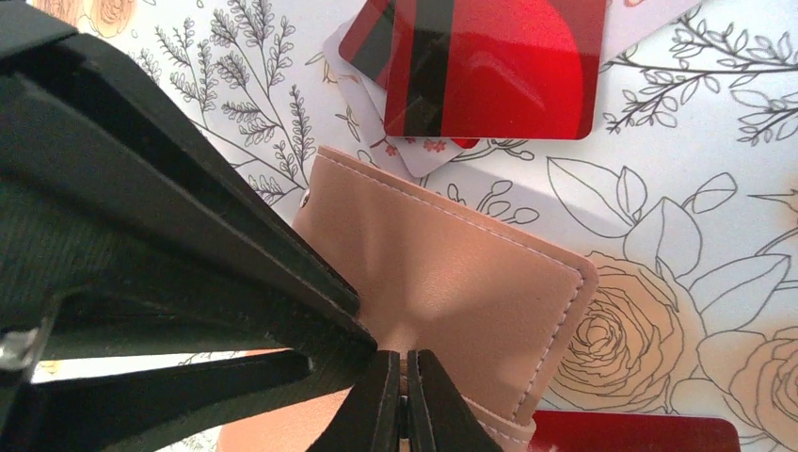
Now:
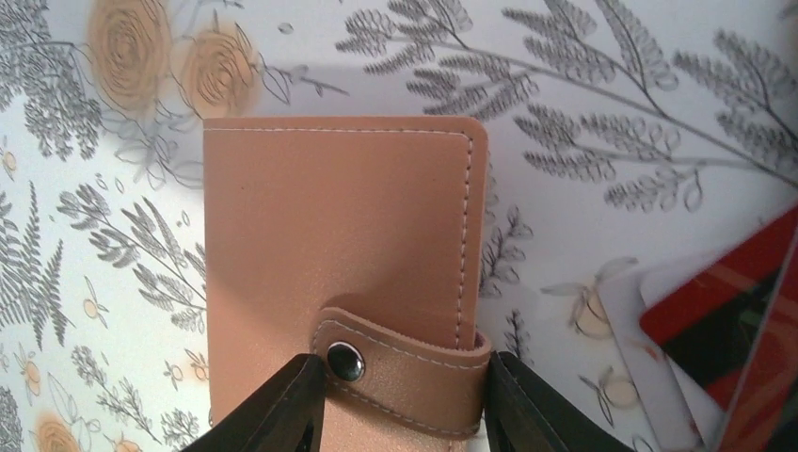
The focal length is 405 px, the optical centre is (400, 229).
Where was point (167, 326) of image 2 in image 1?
hidden
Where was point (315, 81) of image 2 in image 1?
out of view
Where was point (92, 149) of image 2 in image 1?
hidden
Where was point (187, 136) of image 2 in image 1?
hidden
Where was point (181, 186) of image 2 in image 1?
hidden
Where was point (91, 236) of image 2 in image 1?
hidden
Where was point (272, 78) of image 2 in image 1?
out of view
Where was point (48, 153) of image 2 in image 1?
out of view
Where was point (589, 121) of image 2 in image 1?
out of view
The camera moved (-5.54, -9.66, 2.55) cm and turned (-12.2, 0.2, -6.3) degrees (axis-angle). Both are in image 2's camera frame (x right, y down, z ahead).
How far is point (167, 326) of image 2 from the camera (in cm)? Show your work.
Match in image 1: hidden, so can't triangulate
Estimated depth ≈ 14.6 cm
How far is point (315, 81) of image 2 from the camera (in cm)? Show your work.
Match in image 1: out of view, so can't triangulate
Estimated depth ≈ 10.5 cm
